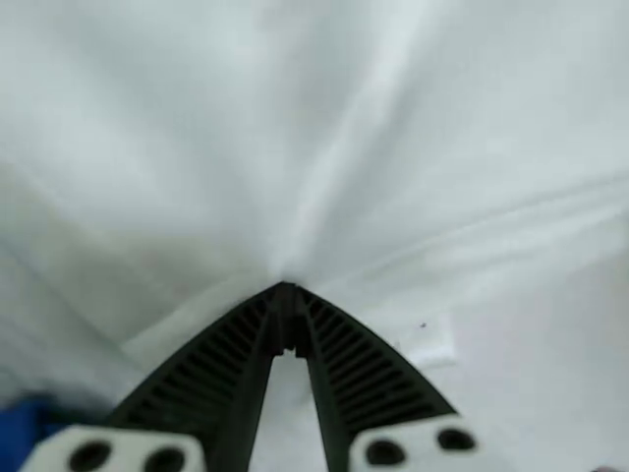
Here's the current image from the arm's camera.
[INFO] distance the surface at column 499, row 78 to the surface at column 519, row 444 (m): 0.128
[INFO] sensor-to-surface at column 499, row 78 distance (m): 0.098
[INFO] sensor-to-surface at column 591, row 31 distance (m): 0.094
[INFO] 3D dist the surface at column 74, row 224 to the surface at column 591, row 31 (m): 0.124
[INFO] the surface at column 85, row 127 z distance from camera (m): 0.096
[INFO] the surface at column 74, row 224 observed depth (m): 0.107
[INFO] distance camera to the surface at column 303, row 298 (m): 0.119
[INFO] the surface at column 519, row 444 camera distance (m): 0.158
